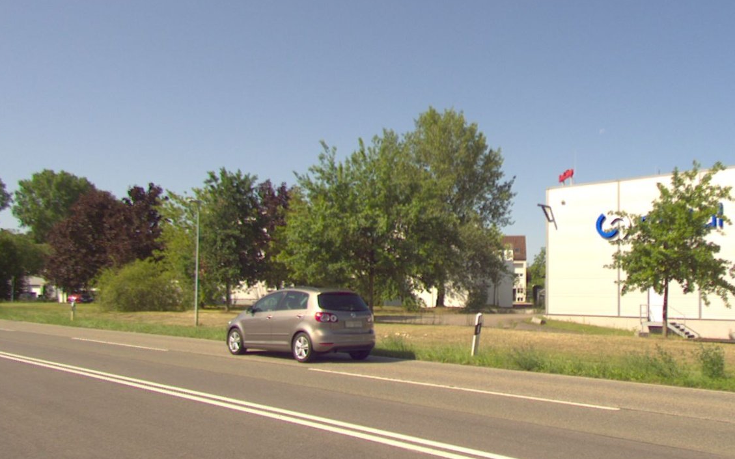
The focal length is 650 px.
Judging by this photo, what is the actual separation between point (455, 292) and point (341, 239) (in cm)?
3722

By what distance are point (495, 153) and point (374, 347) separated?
46.2 m

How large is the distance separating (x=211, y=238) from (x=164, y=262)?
12739 millimetres

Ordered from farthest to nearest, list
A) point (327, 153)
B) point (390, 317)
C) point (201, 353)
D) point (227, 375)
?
point (327, 153), point (201, 353), point (390, 317), point (227, 375)

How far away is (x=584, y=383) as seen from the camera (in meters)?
10.5

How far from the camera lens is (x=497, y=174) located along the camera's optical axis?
59489 millimetres

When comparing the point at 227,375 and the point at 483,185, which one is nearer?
the point at 227,375

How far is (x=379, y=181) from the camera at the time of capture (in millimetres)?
29006

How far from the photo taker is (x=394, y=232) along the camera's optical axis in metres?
30.8

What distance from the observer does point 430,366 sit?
43.2 ft

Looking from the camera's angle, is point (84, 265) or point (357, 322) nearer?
point (357, 322)

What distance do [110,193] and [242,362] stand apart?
178 feet

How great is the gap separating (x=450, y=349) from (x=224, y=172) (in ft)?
93.6

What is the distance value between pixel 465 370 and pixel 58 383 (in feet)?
22.7

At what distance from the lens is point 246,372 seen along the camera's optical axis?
12.0 m

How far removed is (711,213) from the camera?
1782 cm

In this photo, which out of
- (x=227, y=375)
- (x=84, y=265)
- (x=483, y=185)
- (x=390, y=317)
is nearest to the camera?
(x=227, y=375)

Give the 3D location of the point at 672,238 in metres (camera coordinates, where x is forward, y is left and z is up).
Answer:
(18.69, -9.20, -0.24)

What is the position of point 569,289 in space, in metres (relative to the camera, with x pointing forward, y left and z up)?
(40.92, -13.18, -3.74)

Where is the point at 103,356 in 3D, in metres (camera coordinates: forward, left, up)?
(15.08, 5.79, -2.76)

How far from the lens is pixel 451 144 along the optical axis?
182 ft

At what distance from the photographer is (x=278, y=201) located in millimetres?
57903
